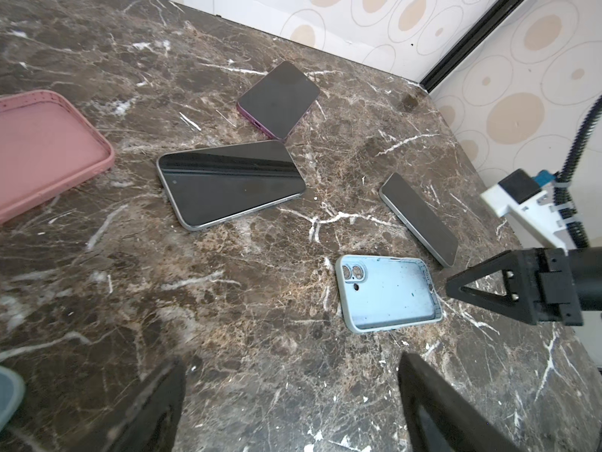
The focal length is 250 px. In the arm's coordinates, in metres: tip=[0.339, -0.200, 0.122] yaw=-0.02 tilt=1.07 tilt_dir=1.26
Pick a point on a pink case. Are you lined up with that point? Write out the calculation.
Pink case: pixel (12, 164)
Where the gripper would land if lowered straight down: (213, 379)
Gap right in the image ≈ -0.157 m
Gap up in the image ≈ 0.121 m
Image right, in the arm's axes = (cos(yaw), sin(yaw)) = (cos(-0.02), sin(-0.02)) = (1.000, -0.020)
Image up, in the arm's axes = (-sin(yaw), cos(yaw)) = (0.020, 1.000)
Move = gap right × image right + gap up × image up = -0.157 × (1.000, -0.020) + 0.121 × (0.020, 1.000) = (-0.155, 0.124) m
New position = tip + move = (0.339, -0.200) + (-0.155, 0.124) = (0.184, -0.076) m
Distance to move = √((-0.155)² + 0.124²) = 0.198 m
Lined up (within 0.02 m)? 0.198 ≥ 0.02, so no
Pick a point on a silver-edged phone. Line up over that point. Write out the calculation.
Silver-edged phone: pixel (418, 219)
Where the gripper would land if lowered straight down: (213, 379)
Gap right in the image ≈ 0.270 m
Gap up in the image ≈ 0.195 m
Image right, in the arm's axes = (cos(yaw), sin(yaw)) = (cos(-0.02), sin(-0.02)) = (1.000, -0.020)
Image up, in the arm's axes = (-sin(yaw), cos(yaw)) = (0.020, 1.000)
Move = gap right × image right + gap up × image up = 0.270 × (1.000, -0.020) + 0.195 × (0.020, 1.000) = (0.274, 0.190) m
New position = tip + move = (0.339, -0.200) + (0.274, 0.190) = (0.613, -0.010) m
Distance to move = √(0.274² + 0.190²) = 0.333 m
Lined up before the move (within 0.02 m)? 0.333 ≥ 0.02, so no
